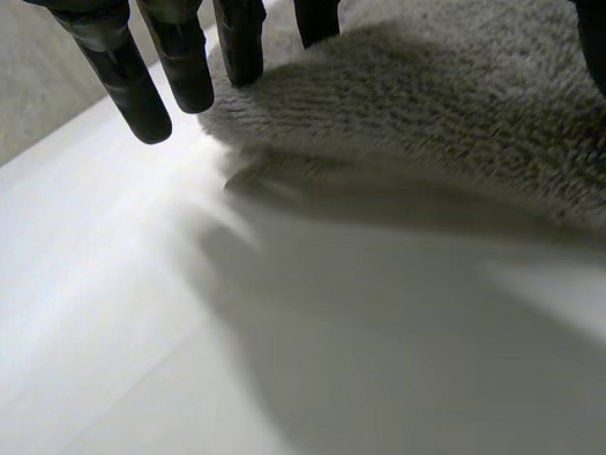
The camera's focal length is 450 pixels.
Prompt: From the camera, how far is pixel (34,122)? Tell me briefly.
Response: Somewhere near 58.0cm.

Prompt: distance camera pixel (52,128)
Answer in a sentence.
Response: I'd estimate 59.2cm.

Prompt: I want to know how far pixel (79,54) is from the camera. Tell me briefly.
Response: Maybe 58.4cm.

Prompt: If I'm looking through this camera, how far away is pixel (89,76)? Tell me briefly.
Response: Close to 59.8cm.

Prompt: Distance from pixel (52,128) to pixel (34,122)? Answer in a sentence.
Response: They're about 2.0cm apart.

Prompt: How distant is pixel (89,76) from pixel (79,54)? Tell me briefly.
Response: Straight line: 2.7cm.

